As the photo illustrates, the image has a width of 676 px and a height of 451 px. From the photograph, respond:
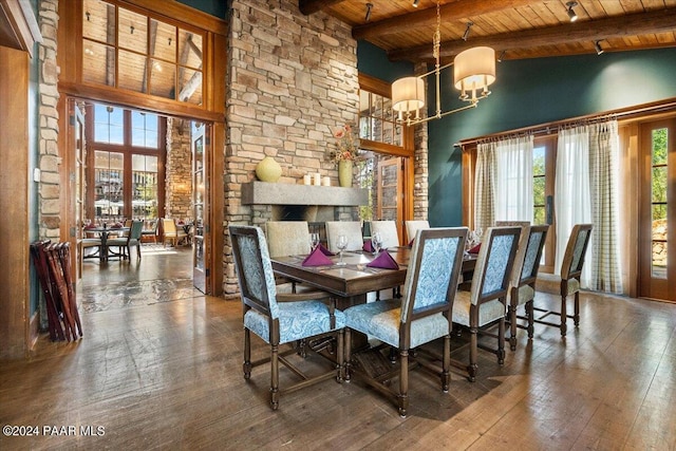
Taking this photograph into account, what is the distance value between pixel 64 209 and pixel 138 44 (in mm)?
1957

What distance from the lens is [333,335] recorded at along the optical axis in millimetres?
2080

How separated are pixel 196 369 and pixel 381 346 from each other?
134 centimetres

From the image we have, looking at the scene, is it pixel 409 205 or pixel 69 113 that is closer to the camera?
pixel 69 113

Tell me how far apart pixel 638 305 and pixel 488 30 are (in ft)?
12.8

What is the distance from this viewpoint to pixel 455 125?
5.94 m

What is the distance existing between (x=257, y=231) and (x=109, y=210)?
37.1ft

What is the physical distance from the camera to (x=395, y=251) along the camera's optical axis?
3.07 m

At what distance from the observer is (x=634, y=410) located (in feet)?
5.86

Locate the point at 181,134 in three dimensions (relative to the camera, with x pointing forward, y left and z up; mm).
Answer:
(11164, 5223, 3025)

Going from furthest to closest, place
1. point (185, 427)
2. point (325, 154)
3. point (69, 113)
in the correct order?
point (325, 154) > point (69, 113) > point (185, 427)

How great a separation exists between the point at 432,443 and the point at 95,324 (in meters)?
3.09

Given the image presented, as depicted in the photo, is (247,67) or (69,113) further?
(247,67)

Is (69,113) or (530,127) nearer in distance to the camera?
(69,113)

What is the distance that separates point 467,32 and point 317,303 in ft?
13.7

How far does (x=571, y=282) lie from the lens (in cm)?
296

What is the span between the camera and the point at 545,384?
6.73 feet

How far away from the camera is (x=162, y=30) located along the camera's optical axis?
12.6ft

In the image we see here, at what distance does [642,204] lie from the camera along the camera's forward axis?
415 cm

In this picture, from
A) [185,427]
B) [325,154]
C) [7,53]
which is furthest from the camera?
[325,154]

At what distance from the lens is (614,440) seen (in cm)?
155

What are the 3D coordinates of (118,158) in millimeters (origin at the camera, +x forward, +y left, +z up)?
(10820, 7074, 2148)

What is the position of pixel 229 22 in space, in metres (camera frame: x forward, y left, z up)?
(4.07, 1.31, 2.46)
